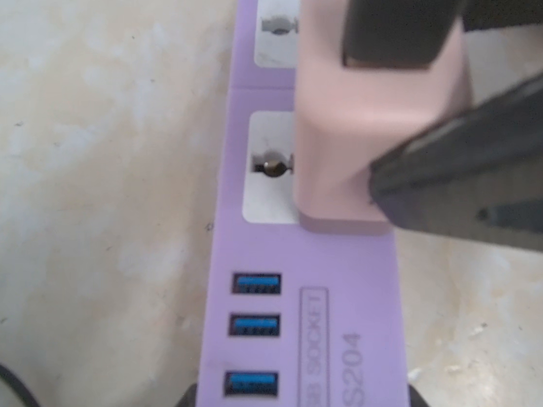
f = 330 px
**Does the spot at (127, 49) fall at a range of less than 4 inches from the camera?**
no

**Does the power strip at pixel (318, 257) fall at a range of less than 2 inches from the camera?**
no

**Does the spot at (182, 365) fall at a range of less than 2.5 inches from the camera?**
no

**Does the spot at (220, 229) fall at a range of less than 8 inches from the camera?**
yes

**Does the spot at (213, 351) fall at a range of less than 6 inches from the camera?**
yes

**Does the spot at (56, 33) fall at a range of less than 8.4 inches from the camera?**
yes

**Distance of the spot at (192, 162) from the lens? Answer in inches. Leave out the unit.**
4.8

